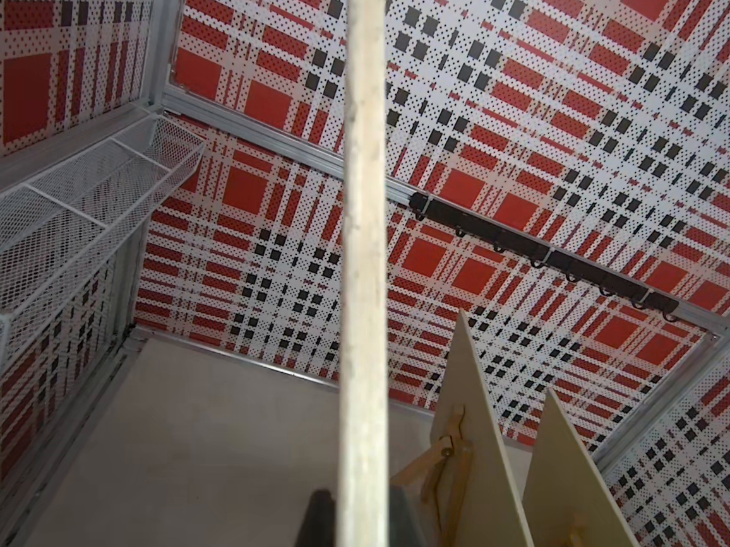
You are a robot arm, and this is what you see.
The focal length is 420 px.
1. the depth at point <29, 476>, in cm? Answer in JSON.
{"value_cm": 59.8}
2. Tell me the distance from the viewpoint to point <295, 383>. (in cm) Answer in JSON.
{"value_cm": 91.4}
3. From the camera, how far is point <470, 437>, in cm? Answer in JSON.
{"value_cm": 60.5}
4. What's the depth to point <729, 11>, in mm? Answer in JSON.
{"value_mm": 653}
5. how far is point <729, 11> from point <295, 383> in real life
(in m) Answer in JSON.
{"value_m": 0.951}
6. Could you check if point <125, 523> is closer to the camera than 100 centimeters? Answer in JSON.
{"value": true}
